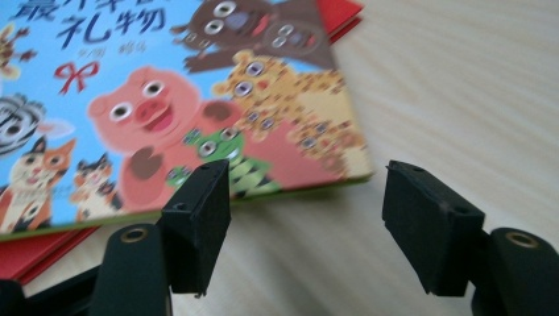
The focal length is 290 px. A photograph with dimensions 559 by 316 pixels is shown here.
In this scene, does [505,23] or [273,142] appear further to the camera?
[505,23]

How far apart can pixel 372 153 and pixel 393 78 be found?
0.183 feet

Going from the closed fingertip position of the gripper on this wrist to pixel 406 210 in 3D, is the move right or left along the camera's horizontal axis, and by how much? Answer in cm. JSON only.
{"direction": "right", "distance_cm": 2.9}

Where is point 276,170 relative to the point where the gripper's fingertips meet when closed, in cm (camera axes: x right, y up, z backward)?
(-1.0, 0.3, -1.2)

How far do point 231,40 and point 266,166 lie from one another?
0.268 ft

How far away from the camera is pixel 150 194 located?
104 mm

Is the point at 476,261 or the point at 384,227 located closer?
the point at 476,261

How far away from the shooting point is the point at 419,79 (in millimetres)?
171

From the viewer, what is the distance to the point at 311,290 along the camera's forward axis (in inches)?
4.68

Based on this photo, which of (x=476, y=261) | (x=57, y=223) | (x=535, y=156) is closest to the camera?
(x=476, y=261)

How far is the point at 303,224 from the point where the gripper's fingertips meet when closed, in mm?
30

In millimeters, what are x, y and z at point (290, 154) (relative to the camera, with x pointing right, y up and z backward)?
(5, 2, -127)

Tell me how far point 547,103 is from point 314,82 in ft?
0.430

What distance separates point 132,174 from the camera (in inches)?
4.33

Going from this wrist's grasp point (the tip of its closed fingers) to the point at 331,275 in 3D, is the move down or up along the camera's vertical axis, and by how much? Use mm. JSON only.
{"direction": "down", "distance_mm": 41}

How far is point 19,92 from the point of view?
0.146 metres

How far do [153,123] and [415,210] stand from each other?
0.354ft

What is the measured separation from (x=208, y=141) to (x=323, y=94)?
0.057 m

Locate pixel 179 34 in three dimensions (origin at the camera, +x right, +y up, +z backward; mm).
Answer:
(-56, 71, -163)

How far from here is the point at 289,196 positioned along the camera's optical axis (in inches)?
5.52

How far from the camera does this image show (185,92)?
13.5 cm

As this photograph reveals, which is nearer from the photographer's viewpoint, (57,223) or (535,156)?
(57,223)

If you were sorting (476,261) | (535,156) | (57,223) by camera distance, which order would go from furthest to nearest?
(535,156) → (57,223) → (476,261)

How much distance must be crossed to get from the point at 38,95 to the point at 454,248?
19.0 cm

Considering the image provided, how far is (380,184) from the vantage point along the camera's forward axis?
140 mm

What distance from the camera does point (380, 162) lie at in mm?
146

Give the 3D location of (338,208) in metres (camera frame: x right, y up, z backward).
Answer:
(0.028, -0.024, -0.135)
